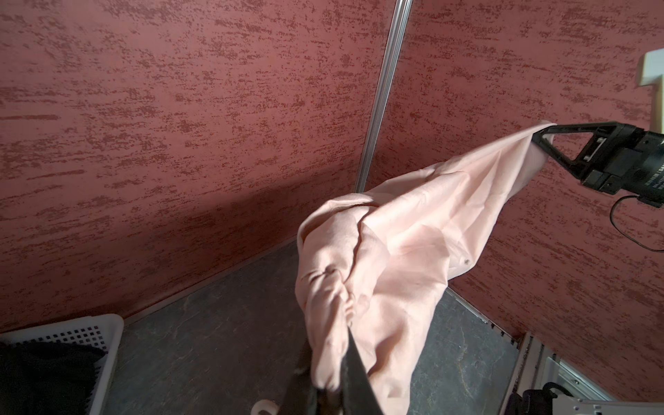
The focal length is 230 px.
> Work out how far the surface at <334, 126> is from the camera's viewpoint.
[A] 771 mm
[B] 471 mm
A
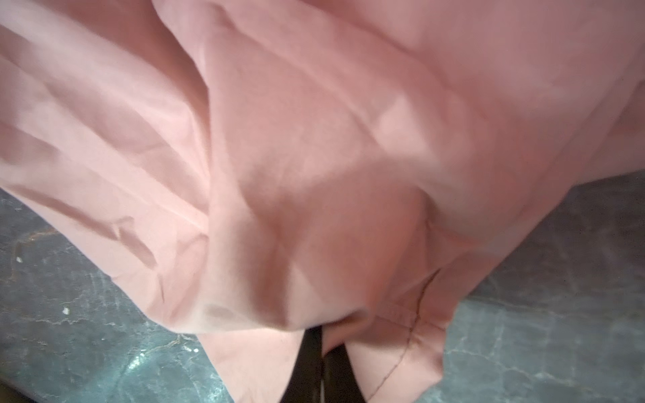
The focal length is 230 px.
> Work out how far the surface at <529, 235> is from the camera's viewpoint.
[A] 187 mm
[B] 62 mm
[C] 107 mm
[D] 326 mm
C
